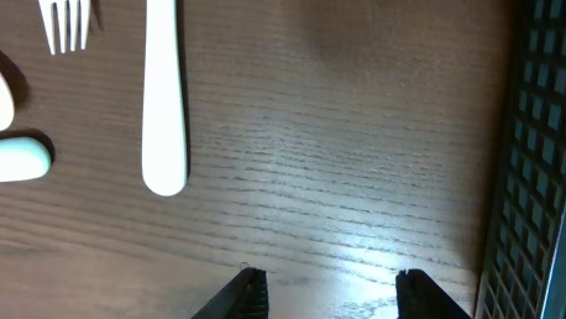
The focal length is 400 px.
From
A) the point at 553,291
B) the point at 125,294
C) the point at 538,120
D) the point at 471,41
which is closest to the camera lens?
the point at 553,291

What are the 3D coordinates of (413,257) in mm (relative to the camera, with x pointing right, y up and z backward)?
(70, -53, -211)

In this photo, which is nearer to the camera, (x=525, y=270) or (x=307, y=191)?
(x=525, y=270)

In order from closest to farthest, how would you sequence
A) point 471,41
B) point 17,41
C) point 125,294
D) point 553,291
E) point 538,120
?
point 553,291, point 538,120, point 471,41, point 17,41, point 125,294

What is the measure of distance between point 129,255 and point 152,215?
0.098 ft

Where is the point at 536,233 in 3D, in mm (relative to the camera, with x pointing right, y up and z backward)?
(89, -26, -131)

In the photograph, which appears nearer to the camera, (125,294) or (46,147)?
(46,147)

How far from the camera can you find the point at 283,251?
0.22m

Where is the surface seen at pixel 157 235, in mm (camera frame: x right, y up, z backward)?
(-67, -41, -228)

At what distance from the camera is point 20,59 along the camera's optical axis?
20.6 cm

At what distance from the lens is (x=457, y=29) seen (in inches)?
6.75

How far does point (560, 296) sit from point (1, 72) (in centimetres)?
25.6

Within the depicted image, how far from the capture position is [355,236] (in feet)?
0.69

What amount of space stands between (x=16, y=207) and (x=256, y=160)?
0.448ft

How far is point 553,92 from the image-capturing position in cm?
12.6

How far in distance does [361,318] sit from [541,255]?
4.90 inches

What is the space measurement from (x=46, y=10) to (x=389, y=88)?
0.532 ft

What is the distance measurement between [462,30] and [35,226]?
246 mm

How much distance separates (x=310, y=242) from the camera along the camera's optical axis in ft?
0.71

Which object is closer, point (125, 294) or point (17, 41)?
point (17, 41)

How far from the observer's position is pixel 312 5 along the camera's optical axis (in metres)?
0.18

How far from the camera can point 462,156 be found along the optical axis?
0.19 m

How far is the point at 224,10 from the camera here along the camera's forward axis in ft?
0.60
